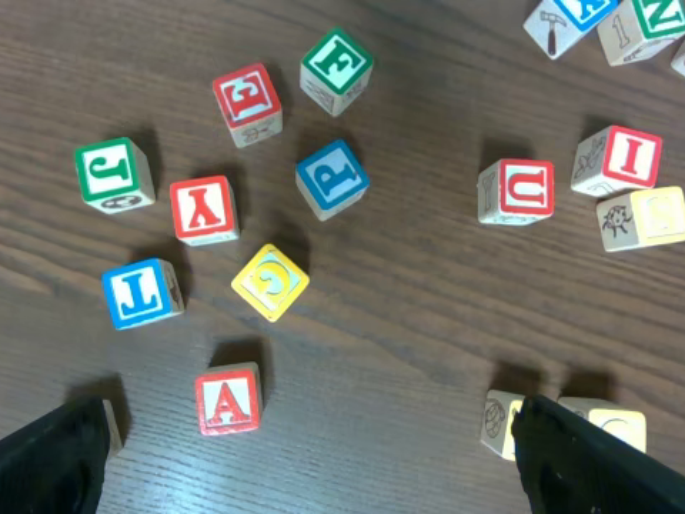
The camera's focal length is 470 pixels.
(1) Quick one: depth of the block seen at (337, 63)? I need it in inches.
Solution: 9.9
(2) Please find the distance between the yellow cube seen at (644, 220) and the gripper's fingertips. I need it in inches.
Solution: 9.6
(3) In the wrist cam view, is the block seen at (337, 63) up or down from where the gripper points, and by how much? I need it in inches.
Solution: up 2.2
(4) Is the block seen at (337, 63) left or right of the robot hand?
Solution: right
